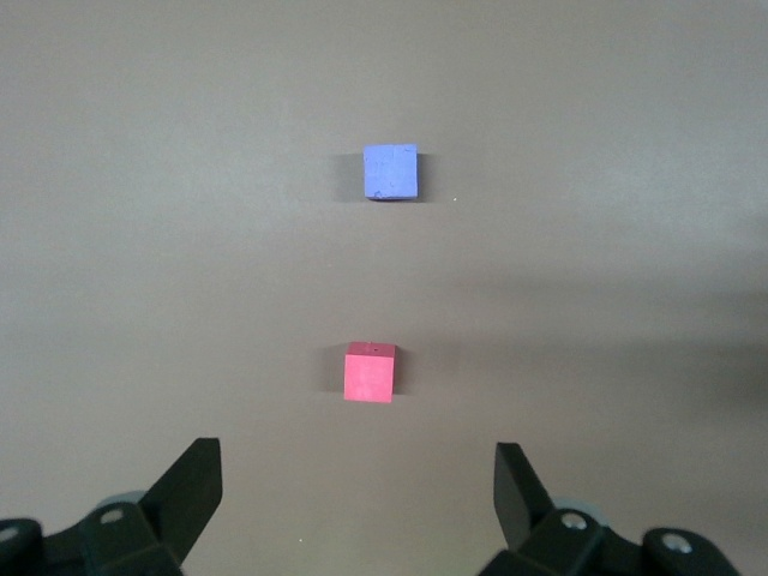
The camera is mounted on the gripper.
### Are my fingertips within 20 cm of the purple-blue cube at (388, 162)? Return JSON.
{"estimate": false}

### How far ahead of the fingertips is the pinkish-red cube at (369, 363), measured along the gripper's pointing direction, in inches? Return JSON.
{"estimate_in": 15.8}

